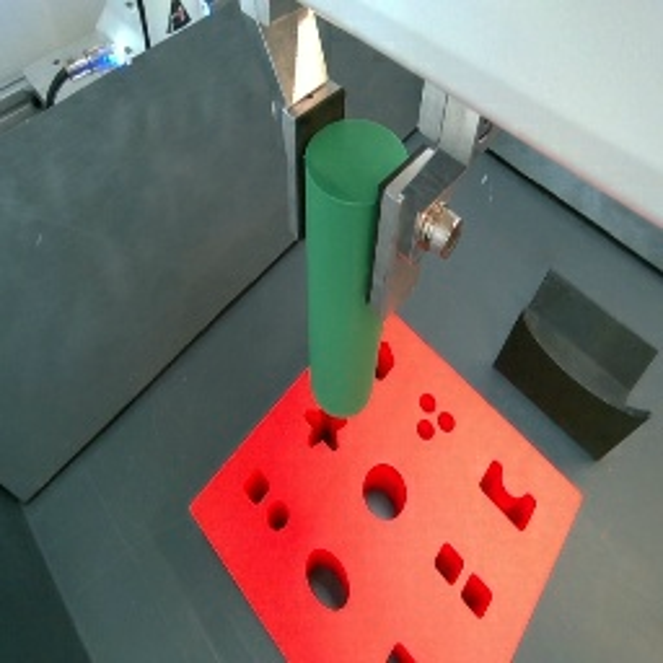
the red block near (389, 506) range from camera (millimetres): 361
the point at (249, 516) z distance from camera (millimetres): 318
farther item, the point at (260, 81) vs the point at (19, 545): point at (260, 81)
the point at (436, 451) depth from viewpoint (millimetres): 342
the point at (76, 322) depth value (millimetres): 377
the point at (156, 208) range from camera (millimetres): 413
